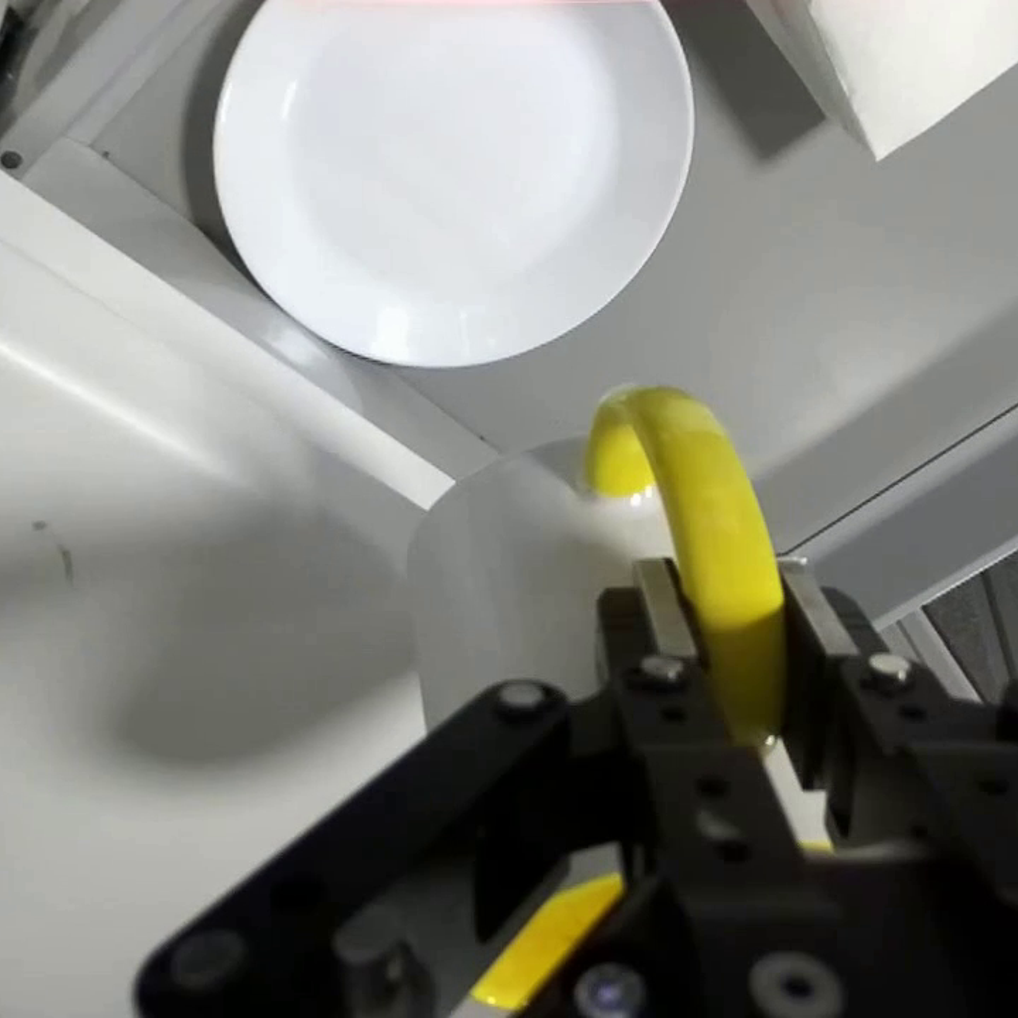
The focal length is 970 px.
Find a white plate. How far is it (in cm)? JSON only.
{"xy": [458, 136], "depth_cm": 38.5}
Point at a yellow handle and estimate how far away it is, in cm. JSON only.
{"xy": [659, 443], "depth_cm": 16.5}
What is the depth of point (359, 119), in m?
0.37
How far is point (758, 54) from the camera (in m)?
0.40
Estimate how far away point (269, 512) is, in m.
0.24
